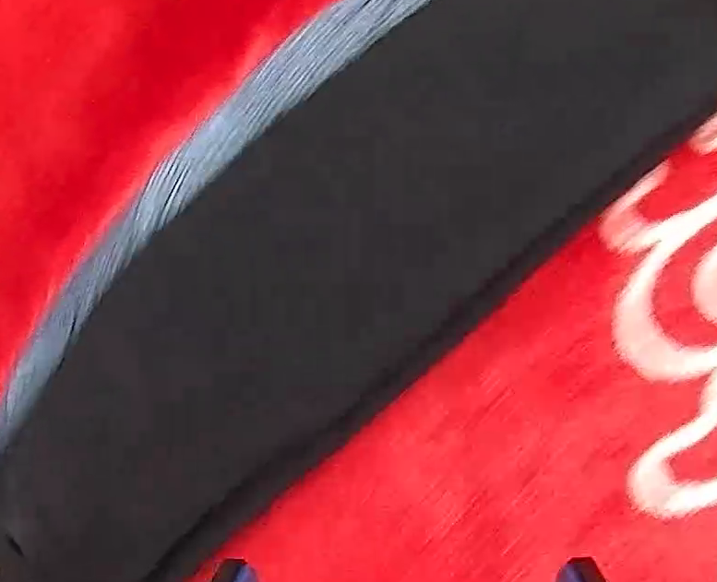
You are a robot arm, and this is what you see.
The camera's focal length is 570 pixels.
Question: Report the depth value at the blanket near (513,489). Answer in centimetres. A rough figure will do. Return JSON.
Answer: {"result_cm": 14}

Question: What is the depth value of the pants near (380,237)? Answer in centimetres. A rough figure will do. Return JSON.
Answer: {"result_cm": 19}

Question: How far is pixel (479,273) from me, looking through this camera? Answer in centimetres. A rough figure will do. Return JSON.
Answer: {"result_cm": 17}

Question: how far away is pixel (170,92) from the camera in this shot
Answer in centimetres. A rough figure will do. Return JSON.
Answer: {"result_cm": 30}

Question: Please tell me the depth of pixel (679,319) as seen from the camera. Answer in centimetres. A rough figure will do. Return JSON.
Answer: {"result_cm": 13}

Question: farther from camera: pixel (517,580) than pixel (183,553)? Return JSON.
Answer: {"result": false}

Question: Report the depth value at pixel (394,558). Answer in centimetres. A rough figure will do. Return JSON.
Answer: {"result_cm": 15}

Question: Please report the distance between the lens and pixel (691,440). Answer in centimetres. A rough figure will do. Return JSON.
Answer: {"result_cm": 12}

